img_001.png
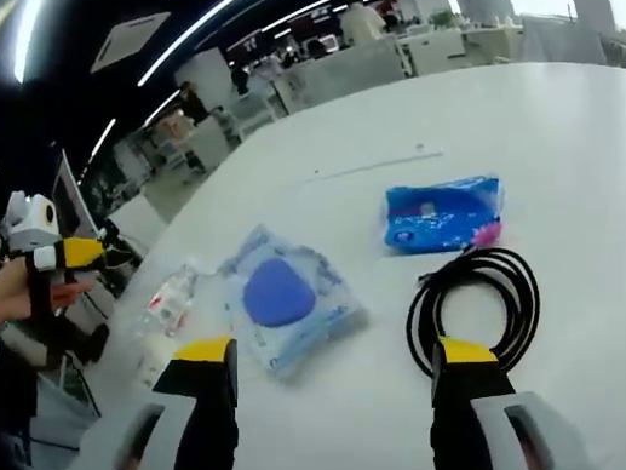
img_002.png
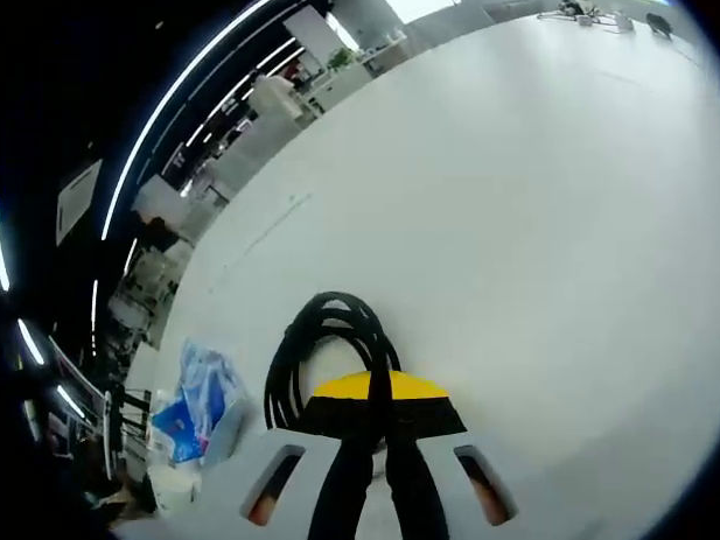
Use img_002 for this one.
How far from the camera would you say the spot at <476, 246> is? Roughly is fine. about 14 cm
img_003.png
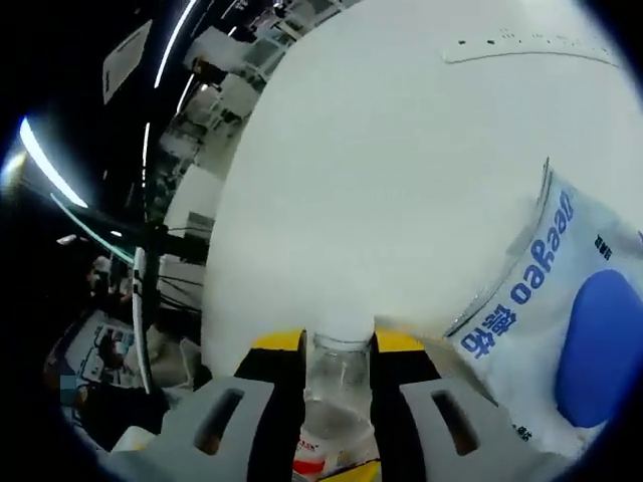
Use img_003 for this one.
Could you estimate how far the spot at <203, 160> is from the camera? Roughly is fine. about 393 cm
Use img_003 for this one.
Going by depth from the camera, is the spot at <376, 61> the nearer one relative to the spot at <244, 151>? yes
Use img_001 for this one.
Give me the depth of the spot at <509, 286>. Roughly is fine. about 17 cm
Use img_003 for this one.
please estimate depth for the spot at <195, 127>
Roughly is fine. about 354 cm
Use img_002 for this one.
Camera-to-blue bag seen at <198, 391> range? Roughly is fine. about 19 cm
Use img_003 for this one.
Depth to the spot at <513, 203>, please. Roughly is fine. about 9 cm
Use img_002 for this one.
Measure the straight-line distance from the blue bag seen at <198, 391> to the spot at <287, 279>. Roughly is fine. about 16 cm
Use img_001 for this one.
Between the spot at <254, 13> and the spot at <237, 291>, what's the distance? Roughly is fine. about 564 cm
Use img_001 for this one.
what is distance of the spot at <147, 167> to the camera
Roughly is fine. about 447 cm
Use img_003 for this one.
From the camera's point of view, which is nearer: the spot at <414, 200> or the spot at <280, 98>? the spot at <414, 200>
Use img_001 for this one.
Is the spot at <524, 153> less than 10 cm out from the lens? no
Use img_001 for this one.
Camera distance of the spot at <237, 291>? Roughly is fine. about 31 cm
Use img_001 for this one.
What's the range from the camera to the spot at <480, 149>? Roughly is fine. about 31 cm
